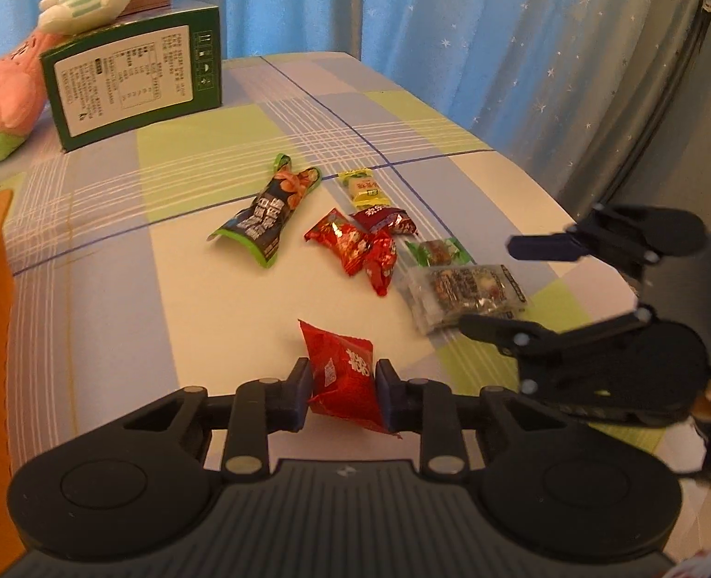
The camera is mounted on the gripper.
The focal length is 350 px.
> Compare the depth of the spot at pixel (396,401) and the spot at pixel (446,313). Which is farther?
The spot at pixel (446,313) is the farther one.
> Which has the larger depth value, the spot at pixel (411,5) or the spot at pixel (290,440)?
Farther: the spot at pixel (411,5)
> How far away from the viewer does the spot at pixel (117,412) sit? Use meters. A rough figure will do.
Maybe 0.15 m.
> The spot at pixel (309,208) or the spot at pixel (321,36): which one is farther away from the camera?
The spot at pixel (321,36), by depth.
